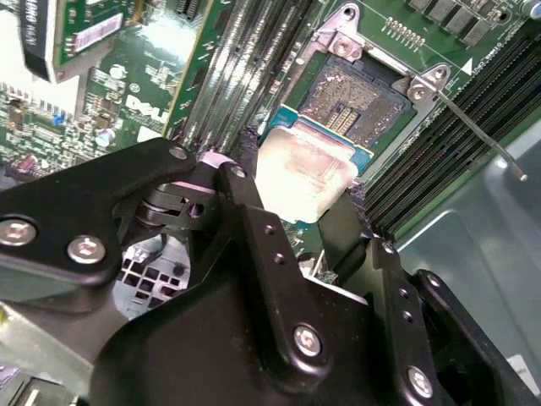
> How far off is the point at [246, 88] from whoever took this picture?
About 180 millimeters.
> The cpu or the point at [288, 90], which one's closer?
The cpu.
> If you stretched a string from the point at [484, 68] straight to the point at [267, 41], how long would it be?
About 109 millimeters.
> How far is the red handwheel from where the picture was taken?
I don't see any red handwheel in this image.
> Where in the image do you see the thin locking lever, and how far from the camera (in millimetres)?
[473, 127], 183 millimeters
